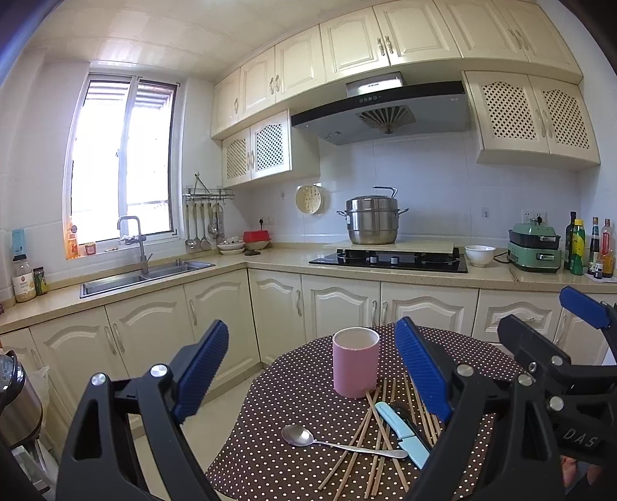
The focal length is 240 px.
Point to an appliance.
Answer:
(15,397)

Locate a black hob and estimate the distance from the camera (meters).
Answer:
(390, 260), 1.027 meters

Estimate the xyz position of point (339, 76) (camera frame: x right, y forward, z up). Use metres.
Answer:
(0.155, 0.980, 0.961)

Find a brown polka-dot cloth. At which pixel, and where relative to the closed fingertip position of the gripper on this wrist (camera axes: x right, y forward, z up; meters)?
[292, 389], offset (-0.032, 0.270, -0.214)

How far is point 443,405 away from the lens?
0.062 m

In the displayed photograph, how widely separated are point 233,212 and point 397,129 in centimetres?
142.9

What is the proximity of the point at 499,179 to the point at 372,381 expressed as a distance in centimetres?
130.7

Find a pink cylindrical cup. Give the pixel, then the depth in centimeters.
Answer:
(355, 361), 35.1 centimeters

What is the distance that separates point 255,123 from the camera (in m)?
1.512

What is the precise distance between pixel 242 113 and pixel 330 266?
1257 mm

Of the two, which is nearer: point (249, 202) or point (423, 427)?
point (423, 427)

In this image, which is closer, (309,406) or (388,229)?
(309,406)

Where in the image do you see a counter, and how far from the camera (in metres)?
(269,262), 1.304 metres

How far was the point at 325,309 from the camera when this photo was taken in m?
1.118

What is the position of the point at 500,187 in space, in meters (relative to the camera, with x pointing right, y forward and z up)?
(1.074, 0.975, 0.399)

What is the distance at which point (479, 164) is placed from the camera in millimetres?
1025

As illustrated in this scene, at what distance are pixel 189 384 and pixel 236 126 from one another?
6.073ft

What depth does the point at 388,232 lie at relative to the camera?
3.738 feet

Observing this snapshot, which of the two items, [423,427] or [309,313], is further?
[309,313]

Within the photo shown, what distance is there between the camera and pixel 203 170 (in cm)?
165.5

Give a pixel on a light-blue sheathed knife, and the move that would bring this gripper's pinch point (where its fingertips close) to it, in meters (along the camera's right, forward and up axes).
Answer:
[401, 428], offset (0.132, 0.131, -0.212)

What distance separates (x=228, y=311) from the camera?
1282mm

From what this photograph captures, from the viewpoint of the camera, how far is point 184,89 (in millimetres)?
1390
